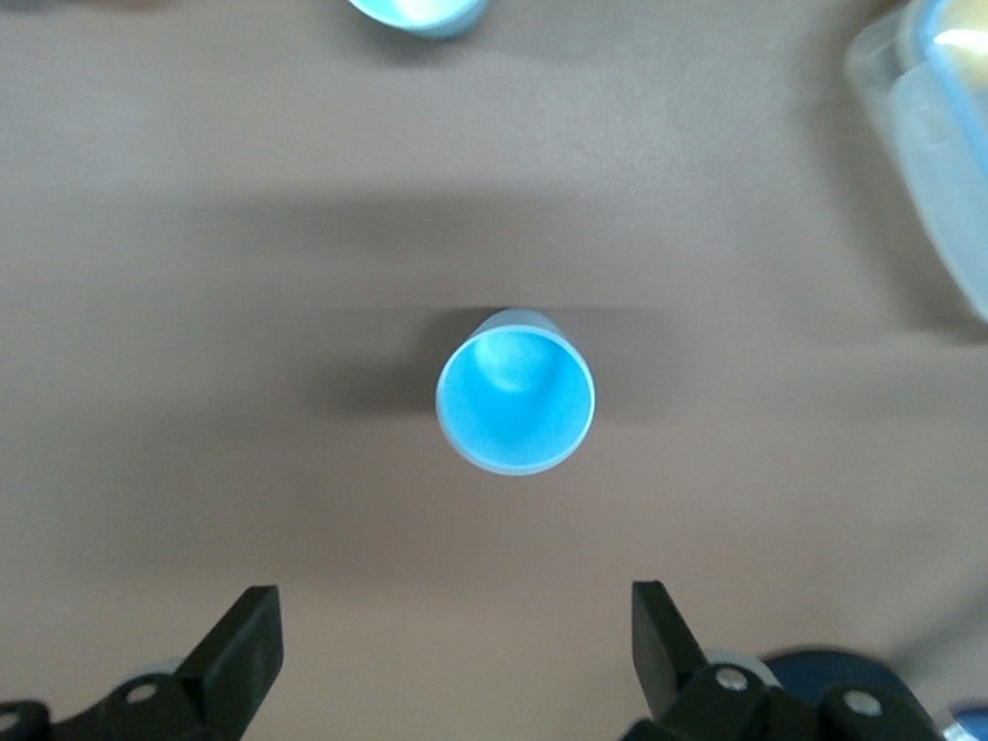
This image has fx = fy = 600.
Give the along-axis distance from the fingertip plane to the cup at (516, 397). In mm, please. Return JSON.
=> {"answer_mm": 206}
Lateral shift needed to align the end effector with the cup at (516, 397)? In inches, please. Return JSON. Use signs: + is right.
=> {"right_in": 0.9}
